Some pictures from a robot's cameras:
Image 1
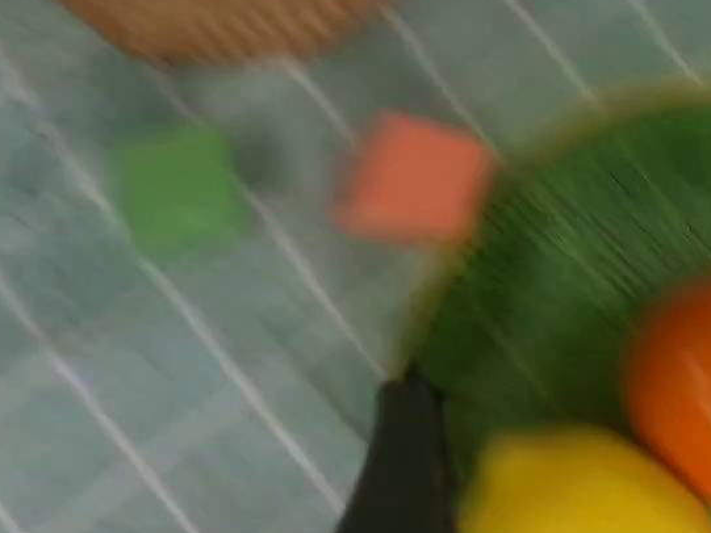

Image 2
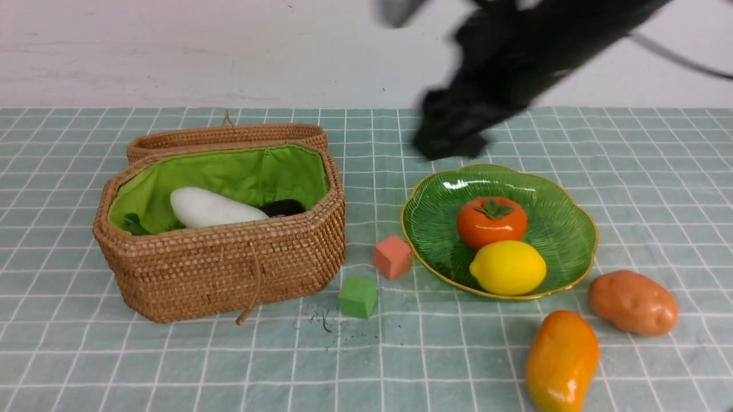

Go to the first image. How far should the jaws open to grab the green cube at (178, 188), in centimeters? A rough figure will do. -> 4 cm.
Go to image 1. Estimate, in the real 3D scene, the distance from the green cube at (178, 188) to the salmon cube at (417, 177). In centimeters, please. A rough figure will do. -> 8 cm.
